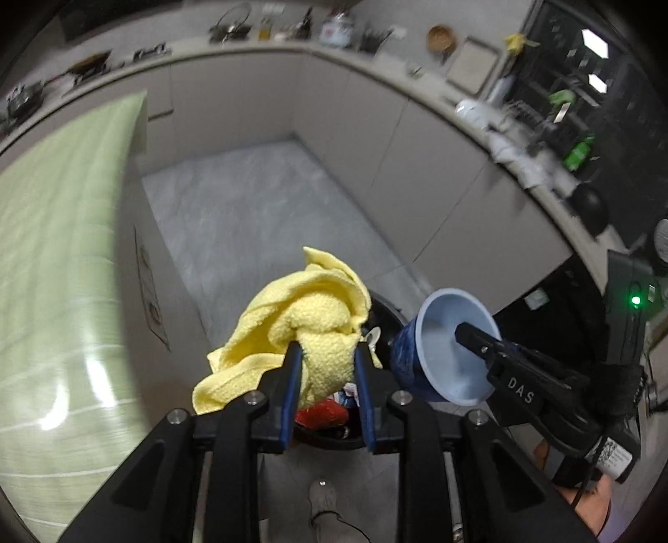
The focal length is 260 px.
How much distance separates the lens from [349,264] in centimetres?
130.0

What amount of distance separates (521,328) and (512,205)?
0.484 m

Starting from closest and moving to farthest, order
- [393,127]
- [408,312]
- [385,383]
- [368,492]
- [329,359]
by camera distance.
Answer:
[385,383], [329,359], [368,492], [393,127], [408,312]

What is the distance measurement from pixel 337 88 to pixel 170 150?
1.166 meters

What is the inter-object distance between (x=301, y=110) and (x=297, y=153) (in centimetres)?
33.7

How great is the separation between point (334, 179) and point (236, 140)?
0.796 m

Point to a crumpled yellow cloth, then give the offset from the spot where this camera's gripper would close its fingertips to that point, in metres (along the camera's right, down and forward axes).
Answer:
(300, 309), offset (-0.012, -0.023, -0.008)

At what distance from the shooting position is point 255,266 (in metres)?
1.175

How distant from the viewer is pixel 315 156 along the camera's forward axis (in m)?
1.667

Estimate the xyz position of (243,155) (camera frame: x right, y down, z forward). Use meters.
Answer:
(-0.606, -0.944, 1.614)

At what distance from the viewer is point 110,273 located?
141 mm

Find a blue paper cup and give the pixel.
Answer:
[446,346]

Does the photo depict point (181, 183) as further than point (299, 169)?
No

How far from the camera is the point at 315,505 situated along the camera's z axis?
708 mm

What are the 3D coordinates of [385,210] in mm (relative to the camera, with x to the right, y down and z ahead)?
(318, -404, 1320)

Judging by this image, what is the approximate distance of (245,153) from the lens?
1.632 metres

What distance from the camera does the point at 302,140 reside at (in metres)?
1.713

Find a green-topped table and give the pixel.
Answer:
(54, 271)

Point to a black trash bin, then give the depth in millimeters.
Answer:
(388,309), 406 millimeters

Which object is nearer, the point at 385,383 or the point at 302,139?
the point at 385,383

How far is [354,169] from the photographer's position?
1.385 metres
